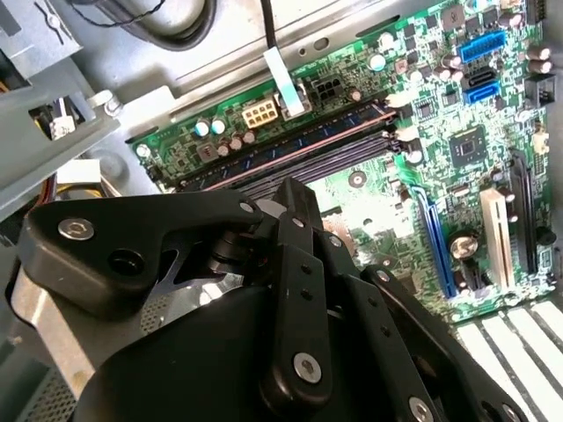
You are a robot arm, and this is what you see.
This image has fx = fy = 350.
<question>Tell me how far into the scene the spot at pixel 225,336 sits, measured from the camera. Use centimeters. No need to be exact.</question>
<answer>7 cm</answer>
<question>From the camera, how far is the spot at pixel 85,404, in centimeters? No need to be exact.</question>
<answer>5 cm</answer>
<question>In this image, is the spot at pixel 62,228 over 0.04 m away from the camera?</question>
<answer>Yes</answer>
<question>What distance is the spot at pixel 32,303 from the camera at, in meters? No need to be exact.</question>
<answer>0.07 m</answer>
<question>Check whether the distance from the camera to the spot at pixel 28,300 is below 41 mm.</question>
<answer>No</answer>
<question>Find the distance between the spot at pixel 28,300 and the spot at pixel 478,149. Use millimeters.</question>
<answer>241 mm</answer>
